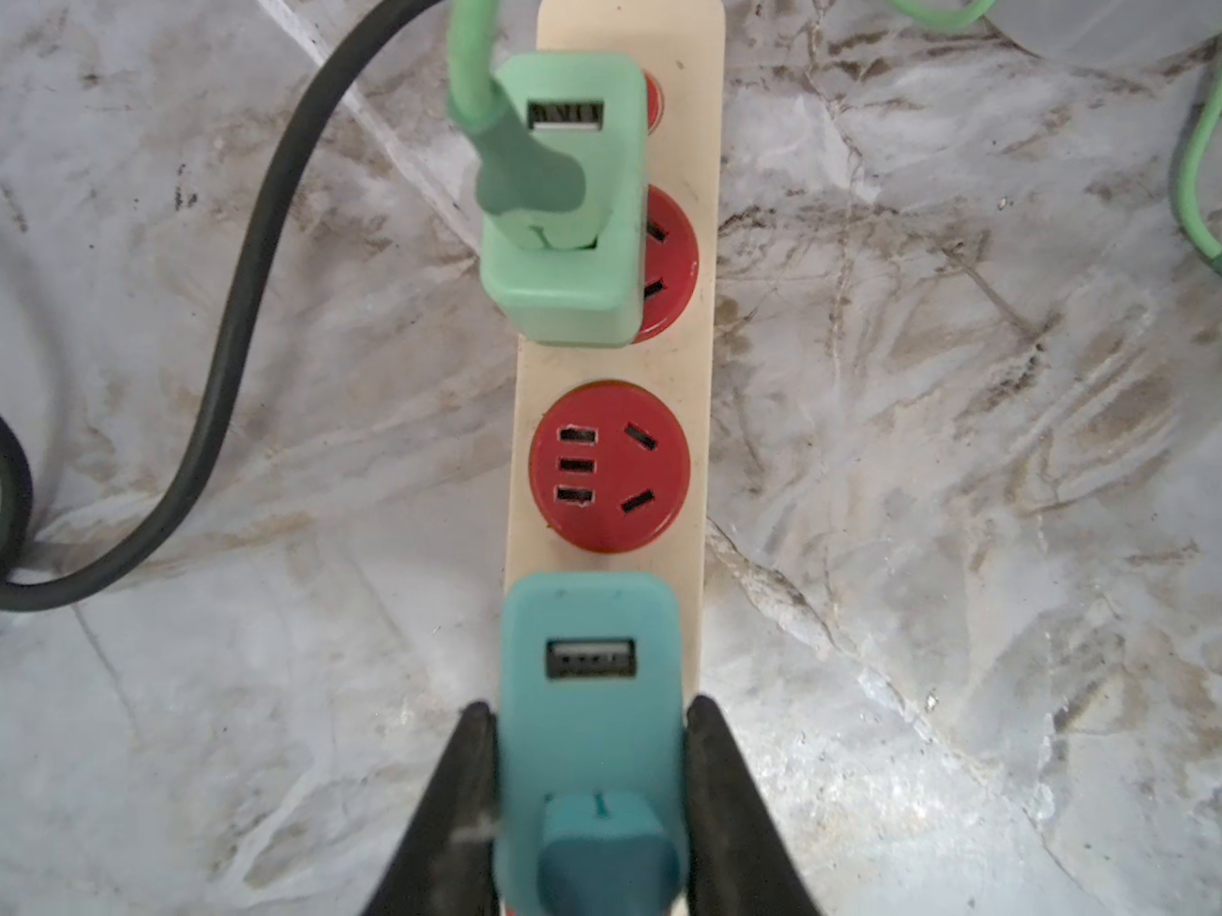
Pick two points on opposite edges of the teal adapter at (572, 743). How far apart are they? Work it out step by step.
True span ≈ 2.5 cm
Edge pixels: (497, 743), (682, 743)
Span in the image = 682 - 497 = 185 px
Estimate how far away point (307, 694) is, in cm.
17.2
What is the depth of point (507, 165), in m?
0.07
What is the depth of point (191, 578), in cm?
17.5
